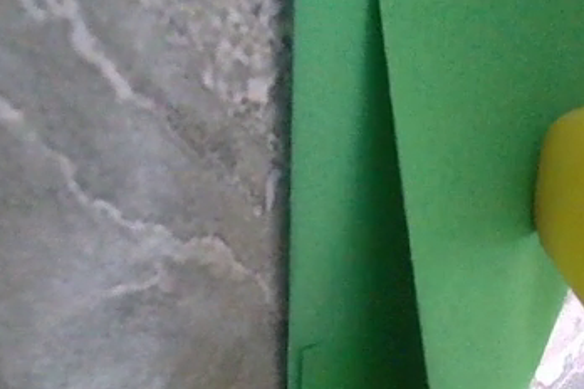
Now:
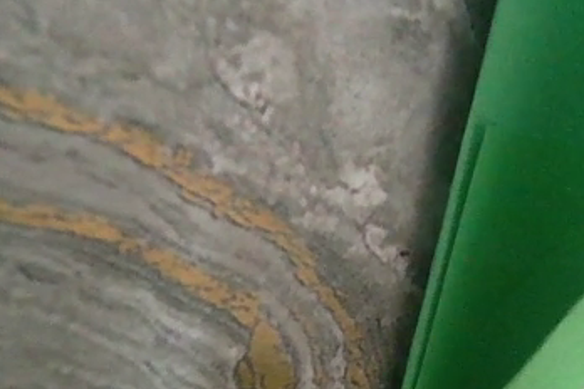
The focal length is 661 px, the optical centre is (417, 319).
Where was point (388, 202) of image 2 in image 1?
out of view
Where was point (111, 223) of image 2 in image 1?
out of view
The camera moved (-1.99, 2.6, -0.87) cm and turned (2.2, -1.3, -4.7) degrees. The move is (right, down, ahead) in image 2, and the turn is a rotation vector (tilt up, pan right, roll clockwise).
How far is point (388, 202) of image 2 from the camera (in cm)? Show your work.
Match in image 1: out of view, so can't triangulate
Estimated depth ~ 6.7 cm
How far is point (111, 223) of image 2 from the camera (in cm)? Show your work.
Match in image 1: out of view, so can't triangulate
Estimated depth ~ 4.7 cm
